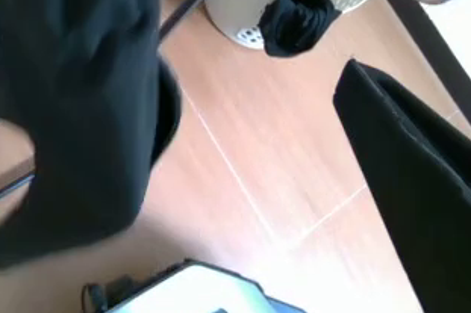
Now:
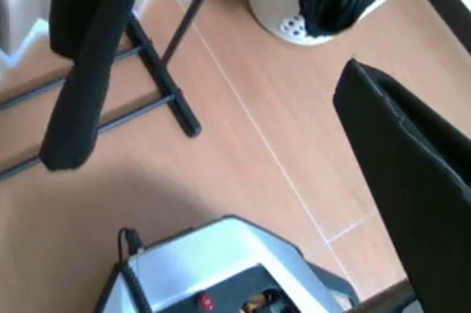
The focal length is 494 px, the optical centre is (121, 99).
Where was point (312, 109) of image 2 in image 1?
[269, 116]
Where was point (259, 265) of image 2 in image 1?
[221, 310]
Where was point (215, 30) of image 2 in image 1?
[171, 35]
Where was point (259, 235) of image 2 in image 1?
[221, 277]
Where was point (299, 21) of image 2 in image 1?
[256, 32]
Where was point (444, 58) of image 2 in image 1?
[394, 50]
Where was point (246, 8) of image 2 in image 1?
[202, 12]
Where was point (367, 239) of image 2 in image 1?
[320, 244]
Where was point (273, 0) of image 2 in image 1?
[231, 11]
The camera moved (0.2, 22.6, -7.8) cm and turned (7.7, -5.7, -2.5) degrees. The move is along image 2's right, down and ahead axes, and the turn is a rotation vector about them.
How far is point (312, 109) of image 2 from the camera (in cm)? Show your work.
Same point in image 1: (269, 116)
Lens distortion: small
With the camera's turn undone = (269, 116) rotated by (-7.7, 5.7, 2.5) degrees = (325, 193)
Parallax in y = 193 − 109 = 84 px
Pixels from centre = 193 − 99 = 94 px
Depth = (focal length × move down − pixels from centre × move ahead) / parallax = (494 × 22.6 − 94 × (-7.8)) / 84 = (11164.4 − (-733.2)) / 84 = 11897.6 / 84 = 141.6 cm
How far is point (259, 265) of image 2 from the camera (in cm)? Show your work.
Same point in image 1: (221, 310)
Lens distortion: small
With the camera's turn undone = (221, 310) rotated by (-7.7, 5.7, 2.5) degrees = (271, 407)
Parallax in y = 407 − 265 = 142 px
Pixels from centre = 407 − 99 = 308 px
Depth = (focal length × move down − pixels from centre × move ahead) / parallax = (494 × 22.6 − 308 × (-7.8)) / 142 = (11164.4 − (-2402.4)) / 142 = 13566.8 / 142 = 95.5 cm
